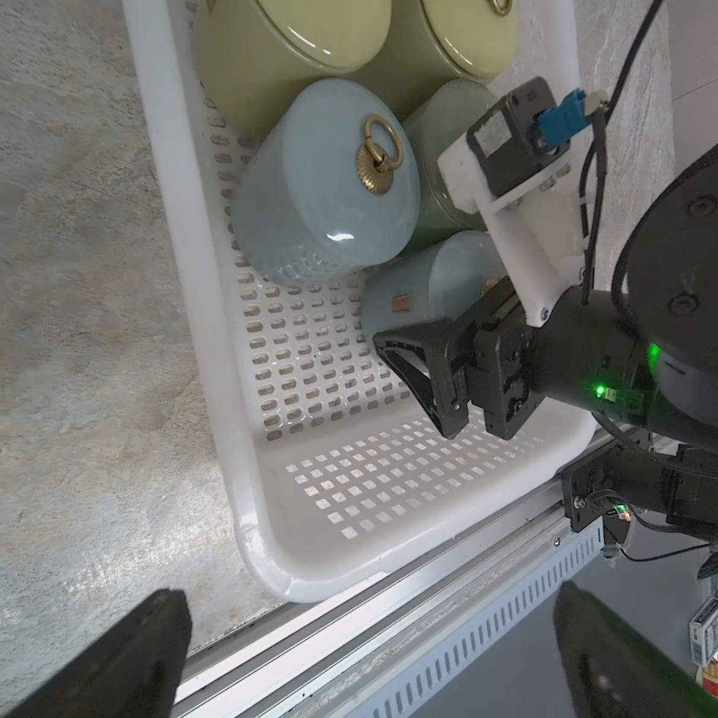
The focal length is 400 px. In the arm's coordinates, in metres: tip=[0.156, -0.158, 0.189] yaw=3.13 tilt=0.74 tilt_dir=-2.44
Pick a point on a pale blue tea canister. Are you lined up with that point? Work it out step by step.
Pale blue tea canister: at (427, 288)
Where the gripper would land if lowered vertically: (262, 503)
Gap right in the image ≈ 0.105 m
Gap up in the image ≈ 0.094 m
Image right, in the arm's axes = (cos(yaw), sin(yaw)) = (cos(3.13), sin(3.13)) = (-1.000, 0.012)
Image up, in the arm's axes = (-sin(yaw), cos(yaw)) = (-0.012, -1.000)
Move = gap right * image right + gap up * image up = 0.105 * (-1.000, 0.012) + 0.094 * (-0.012, -1.000) = (-0.106, -0.093) m
Goal = tip + move = (0.156, -0.158) + (-0.106, -0.093) = (0.050, -0.251) m
Length of the move = sqrt((-0.106)^2 + (-0.093)^2) = 0.141 m
Lined up (within 0.02 m)? 0.141 >= 0.02, so no
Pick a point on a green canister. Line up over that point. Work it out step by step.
Green canister: at (429, 155)
Where the gripper would land if lowered vertically: (262, 503)
Gap right in the image ≈ 0.097 m
Gap up in the image ≈ 0.161 m
Image right, in the arm's axes = (cos(yaw), sin(yaw)) = (cos(3.13), sin(3.13)) = (-1.000, 0.012)
Image up, in the arm's axes = (-sin(yaw), cos(yaw)) = (-0.012, -1.000)
Move = gap right * image right + gap up * image up = 0.097 * (-1.000, 0.012) + 0.161 * (-0.012, -1.000) = (-0.099, -0.160) m
Goal = tip + move = (0.156, -0.158) + (-0.099, -0.160) = (0.057, -0.318) m
Length of the move = sqrt((-0.099)^2 + (-0.160)^2) = 0.188 m
Lined up already (within 0.02 m)? 0.188 >= 0.02, so no
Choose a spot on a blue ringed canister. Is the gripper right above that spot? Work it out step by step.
Blue ringed canister: at (325, 180)
Where the gripper would land if lowered vertically: (262, 503)
Gap right in the image ≈ 0.029 m
Gap up in the image ≈ 0.128 m
Image right, in the arm's axes = (cos(yaw), sin(yaw)) = (cos(3.13), sin(3.13)) = (-1.000, 0.012)
Image up, in the arm's axes = (-sin(yaw), cos(yaw)) = (-0.012, -1.000)
Move = gap right * image right + gap up * image up = 0.029 * (-1.000, 0.012) + 0.128 * (-0.012, -1.000) = (-0.031, -0.128) m
Goal = tip + move = (0.156, -0.158) + (-0.031, -0.128) = (0.125, -0.286) m
Length of the move = sqrt((-0.031)^2 + (-0.128)^2) = 0.132 m
Lined up (within 0.02 m)? 0.132 >= 0.02, so no
